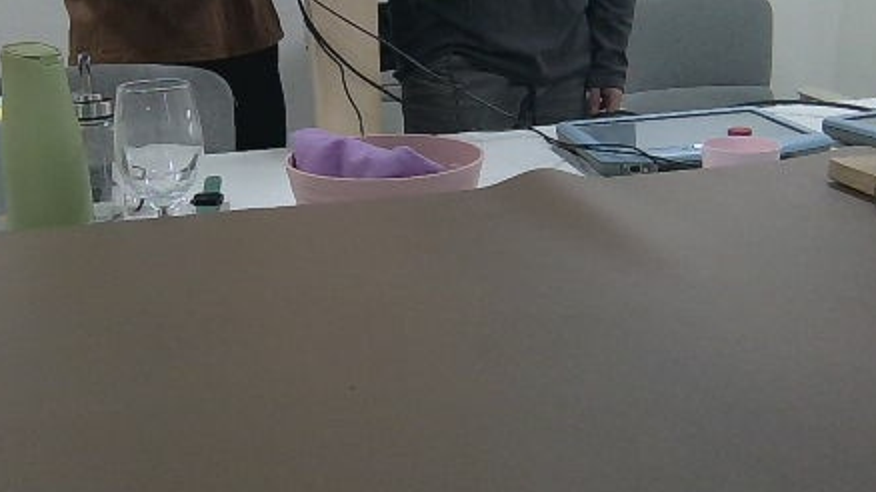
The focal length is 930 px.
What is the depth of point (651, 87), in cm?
239.0
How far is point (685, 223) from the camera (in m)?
0.649
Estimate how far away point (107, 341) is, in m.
0.503
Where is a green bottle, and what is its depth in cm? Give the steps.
Pixel: (43, 135)
Opposite edges: (3, 138), (81, 130)
Apparent size = sqrt((81 - 3)^2 + (138 - 130)^2) = 78 px
Actual size: about 6.1 cm
Depth = focal length * actual size / apparent size = 930 * 6.1 / 78 = 72.7 cm
